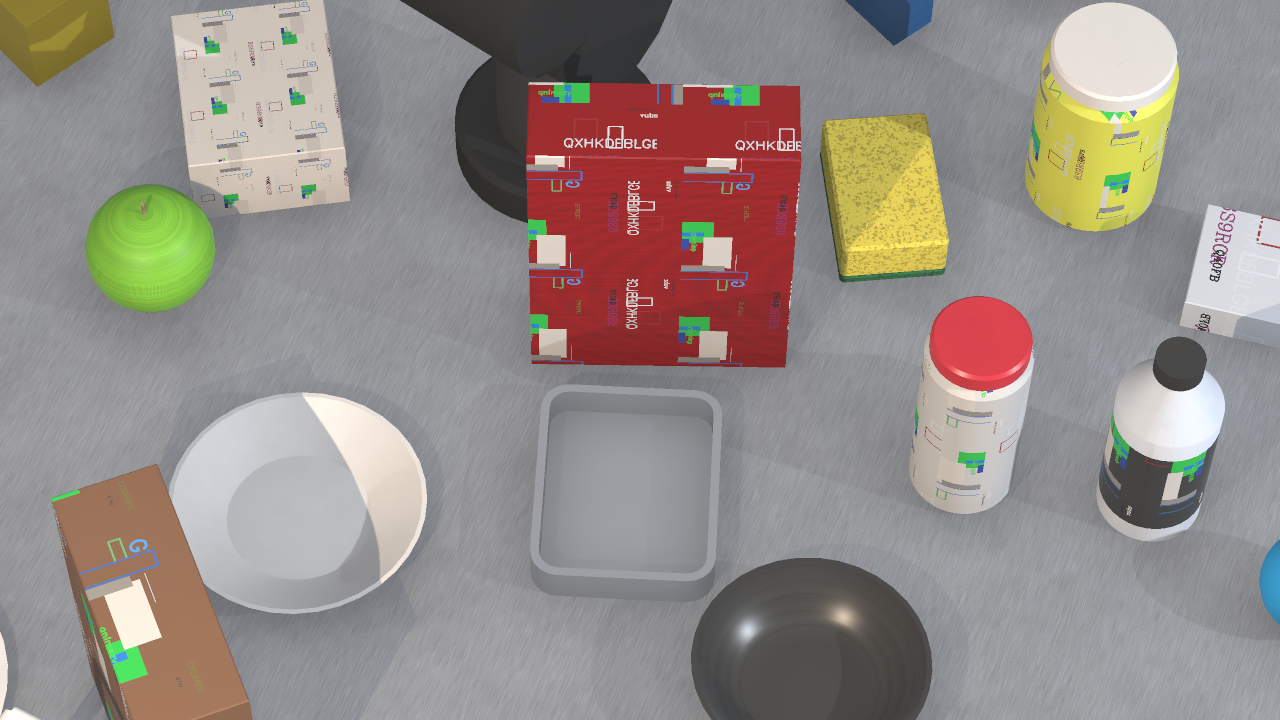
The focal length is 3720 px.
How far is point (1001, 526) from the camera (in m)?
2.292
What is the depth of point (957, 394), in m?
2.185
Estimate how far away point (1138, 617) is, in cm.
225.7
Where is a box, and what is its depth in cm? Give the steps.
Position in the image: (260, 108)
Opposite edges: (183, 117), (337, 99)
Size in pixels = sqrt((337 - 183)^2 + (117 - 99)^2) = 155 px
True size: about 9.9 cm
Distance = focal length * true size / size in pixels = 3720 * 9.9 / 155 = 237.6 cm
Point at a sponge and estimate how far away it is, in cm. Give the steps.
Position in the image: (883, 197)
Opposite edges: (871, 117), (896, 278)
Size in pixels = sqrt((896 - 871)^2 + (278 - 117)^2) = 163 px
True size: about 11.0 cm
Distance = focal length * true size / size in pixels = 3720 * 11.0 / 163 = 251.0 cm
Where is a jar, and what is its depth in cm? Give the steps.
Position in the image: (971, 404)
Opposite edges: (918, 397), (1024, 412)
Size in pixels = sqrt((1024 - 918)^2 + (412 - 397)^2) = 107 px
True size: about 6.3 cm
Distance = focal length * true size / size in pixels = 3720 * 6.3 / 107 = 219.0 cm
